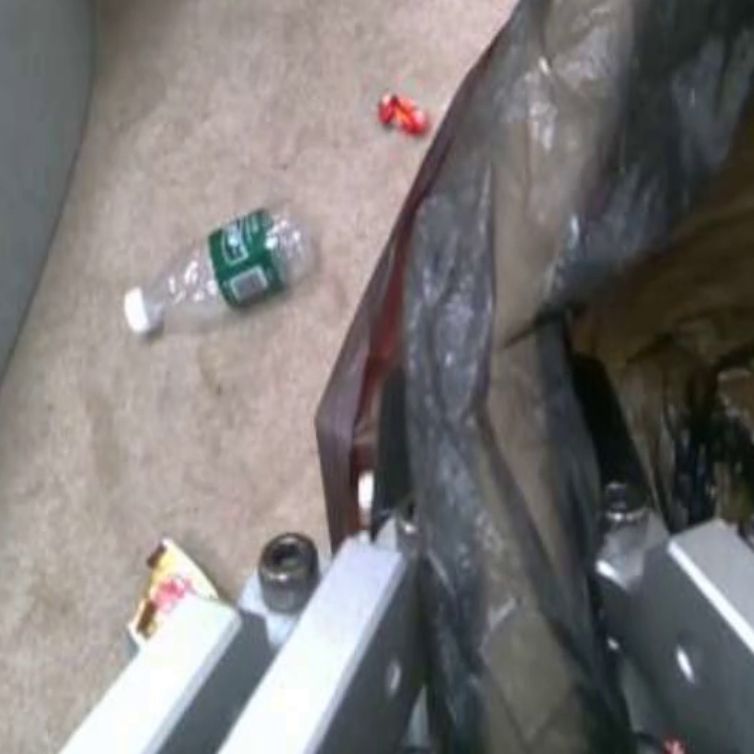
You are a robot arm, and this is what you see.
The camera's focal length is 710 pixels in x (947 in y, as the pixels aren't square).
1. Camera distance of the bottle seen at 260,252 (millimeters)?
approximately 685 mm
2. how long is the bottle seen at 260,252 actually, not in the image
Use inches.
approximately 7.5 in
